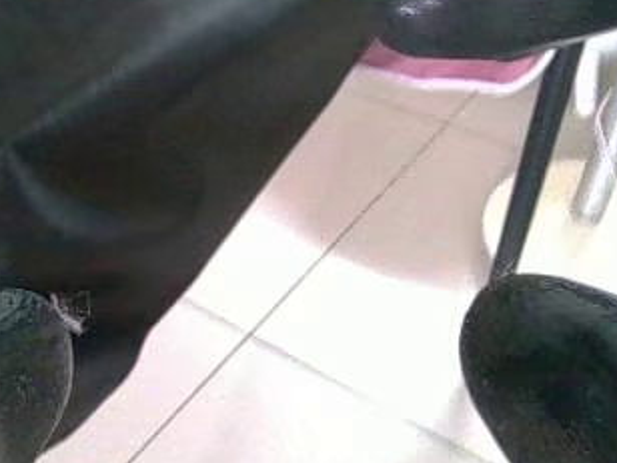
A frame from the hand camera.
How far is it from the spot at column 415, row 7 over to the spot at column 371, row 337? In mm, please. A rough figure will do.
786 millimetres.
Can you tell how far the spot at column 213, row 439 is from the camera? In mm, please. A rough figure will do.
863 millimetres.
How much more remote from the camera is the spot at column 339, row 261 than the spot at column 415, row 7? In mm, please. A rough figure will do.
833 millimetres.
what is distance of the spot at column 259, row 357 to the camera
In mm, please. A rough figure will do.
924 millimetres.
